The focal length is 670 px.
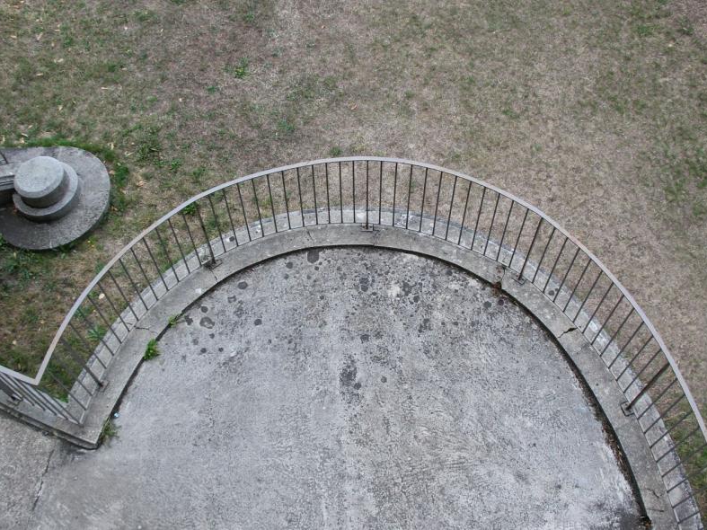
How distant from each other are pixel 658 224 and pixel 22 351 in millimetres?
8506

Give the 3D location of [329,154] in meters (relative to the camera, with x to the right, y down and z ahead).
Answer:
(-0.36, -1.65, 10.04)

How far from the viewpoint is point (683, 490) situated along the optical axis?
6.84 m

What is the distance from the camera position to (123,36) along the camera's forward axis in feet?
37.1

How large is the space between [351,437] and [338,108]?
5471 millimetres

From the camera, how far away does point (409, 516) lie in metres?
6.71

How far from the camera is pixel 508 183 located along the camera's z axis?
9.77 metres

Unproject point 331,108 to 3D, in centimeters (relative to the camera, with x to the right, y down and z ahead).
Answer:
(-34, -245, 1054)

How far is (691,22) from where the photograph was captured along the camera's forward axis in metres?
11.5

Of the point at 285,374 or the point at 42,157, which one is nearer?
the point at 285,374

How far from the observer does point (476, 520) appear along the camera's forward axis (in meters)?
6.70

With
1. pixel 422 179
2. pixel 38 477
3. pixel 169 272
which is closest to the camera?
pixel 38 477

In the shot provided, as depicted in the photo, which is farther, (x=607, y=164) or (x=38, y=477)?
(x=607, y=164)

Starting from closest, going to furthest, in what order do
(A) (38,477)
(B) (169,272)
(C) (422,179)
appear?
(A) (38,477) → (B) (169,272) → (C) (422,179)

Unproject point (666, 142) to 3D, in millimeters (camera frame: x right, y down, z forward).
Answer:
(4680, -1836, 10143)

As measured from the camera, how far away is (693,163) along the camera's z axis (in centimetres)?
990

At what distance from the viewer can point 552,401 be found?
24.1 feet

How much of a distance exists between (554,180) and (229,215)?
4.68 metres

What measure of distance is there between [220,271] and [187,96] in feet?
12.3

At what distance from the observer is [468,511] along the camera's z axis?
22.1 feet

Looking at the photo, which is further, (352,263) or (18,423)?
(352,263)

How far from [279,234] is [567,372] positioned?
382 cm

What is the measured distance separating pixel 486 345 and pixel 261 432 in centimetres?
271
